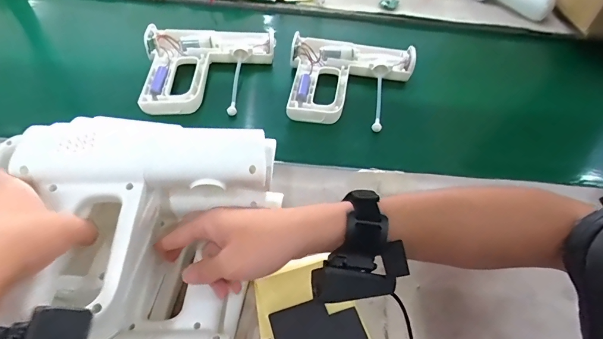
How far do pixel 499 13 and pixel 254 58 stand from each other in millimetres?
541

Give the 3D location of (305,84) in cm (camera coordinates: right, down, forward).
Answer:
(0.6, -13.8, 57.4)

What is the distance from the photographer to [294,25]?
768mm

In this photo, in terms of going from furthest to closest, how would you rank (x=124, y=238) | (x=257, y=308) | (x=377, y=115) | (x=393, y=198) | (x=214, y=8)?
(x=214, y=8) > (x=377, y=115) > (x=257, y=308) > (x=393, y=198) > (x=124, y=238)

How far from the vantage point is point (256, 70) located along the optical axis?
0.63 meters

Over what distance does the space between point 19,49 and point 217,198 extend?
79.8 cm

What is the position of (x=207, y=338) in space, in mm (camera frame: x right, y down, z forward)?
(-83, 148, 311)

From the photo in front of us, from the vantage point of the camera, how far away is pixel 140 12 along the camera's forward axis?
0.77 meters

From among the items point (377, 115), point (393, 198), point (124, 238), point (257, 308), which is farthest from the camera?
point (377, 115)

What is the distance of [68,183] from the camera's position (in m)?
0.30

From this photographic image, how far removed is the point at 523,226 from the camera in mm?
317

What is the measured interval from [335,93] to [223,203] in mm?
300

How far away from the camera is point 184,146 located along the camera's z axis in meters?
0.32

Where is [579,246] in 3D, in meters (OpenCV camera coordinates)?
(0.222, 0.061, 0.283)

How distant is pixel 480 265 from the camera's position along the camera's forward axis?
13.01 inches

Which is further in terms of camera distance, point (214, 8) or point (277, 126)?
point (214, 8)

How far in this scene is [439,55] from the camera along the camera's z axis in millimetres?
823

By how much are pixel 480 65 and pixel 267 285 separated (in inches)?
30.03

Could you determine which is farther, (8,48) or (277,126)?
(8,48)

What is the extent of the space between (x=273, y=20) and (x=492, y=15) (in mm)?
471

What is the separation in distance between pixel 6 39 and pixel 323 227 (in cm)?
92.5

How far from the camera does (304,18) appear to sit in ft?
2.47

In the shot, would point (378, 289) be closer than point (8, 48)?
Yes
